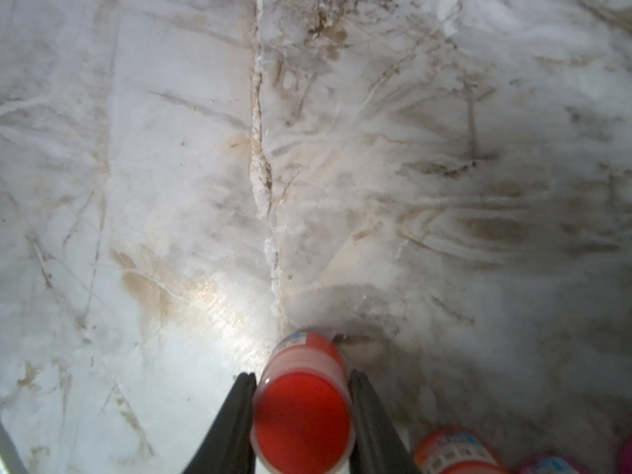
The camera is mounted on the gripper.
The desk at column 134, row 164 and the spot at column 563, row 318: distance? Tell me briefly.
Just about 8.0 inches.

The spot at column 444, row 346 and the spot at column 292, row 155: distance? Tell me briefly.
Just about 4.0 inches.

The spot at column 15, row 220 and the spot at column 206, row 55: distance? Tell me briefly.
Just about 5.3 inches.

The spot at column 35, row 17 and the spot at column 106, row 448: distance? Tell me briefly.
Just about 9.0 inches.

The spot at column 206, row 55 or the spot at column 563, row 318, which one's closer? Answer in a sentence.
It's the spot at column 563, row 318.

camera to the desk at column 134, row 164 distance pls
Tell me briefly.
About 5.3 inches from the camera.

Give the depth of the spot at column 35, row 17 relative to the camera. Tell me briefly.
Roughly 5.8 inches from the viewpoint.

